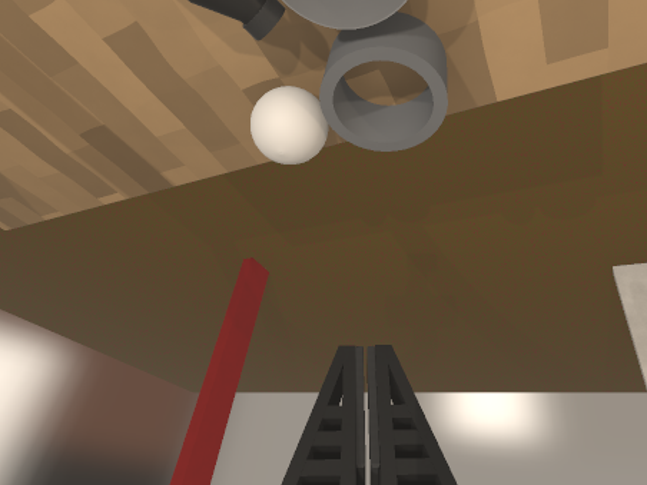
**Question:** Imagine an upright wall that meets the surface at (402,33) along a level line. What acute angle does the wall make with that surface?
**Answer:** About 0°

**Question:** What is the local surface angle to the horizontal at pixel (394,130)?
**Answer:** About 90°

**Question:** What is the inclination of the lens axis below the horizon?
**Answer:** About 32°

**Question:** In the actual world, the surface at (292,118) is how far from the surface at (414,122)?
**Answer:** About 9.9 centimeters

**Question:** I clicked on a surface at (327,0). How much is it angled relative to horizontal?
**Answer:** About 84°

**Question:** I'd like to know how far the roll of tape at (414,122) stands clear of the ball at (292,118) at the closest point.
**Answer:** About 0.8 centimeters

